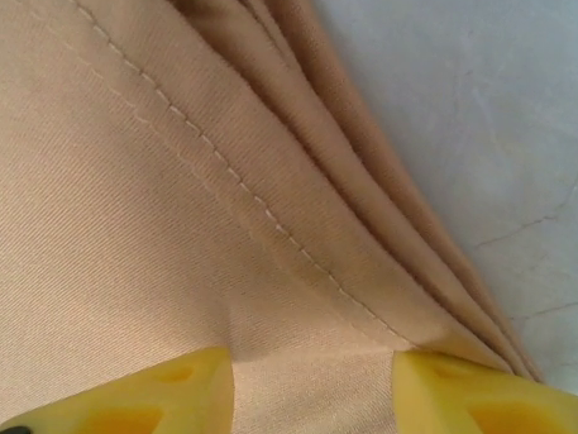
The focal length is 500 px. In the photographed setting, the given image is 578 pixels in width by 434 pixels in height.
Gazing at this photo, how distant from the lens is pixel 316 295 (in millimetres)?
84

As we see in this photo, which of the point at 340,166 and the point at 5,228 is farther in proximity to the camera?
the point at 5,228

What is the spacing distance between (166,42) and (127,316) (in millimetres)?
55

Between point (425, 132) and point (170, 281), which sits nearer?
point (425, 132)

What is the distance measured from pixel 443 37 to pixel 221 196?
40 millimetres

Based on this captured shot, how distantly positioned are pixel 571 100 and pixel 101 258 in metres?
0.082

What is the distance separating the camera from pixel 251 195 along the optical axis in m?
0.077

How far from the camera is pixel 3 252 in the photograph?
0.102 meters

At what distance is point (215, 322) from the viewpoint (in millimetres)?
94

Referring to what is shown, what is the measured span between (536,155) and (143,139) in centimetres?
5.9

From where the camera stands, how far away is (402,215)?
76 millimetres

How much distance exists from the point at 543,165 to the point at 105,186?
0.070m

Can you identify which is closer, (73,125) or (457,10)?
(457,10)

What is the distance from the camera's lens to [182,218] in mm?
84

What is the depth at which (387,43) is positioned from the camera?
2.60 inches

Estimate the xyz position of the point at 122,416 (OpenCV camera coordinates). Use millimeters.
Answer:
(-24, 29, 74)

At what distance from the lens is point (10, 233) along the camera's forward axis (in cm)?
9.8

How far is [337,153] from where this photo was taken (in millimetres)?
73

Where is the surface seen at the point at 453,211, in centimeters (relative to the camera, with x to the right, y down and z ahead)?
(2.5, -0.1, 7.6)

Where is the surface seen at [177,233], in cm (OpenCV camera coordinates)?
(-1.9, 0.3, 8.6)

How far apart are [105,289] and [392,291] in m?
0.055
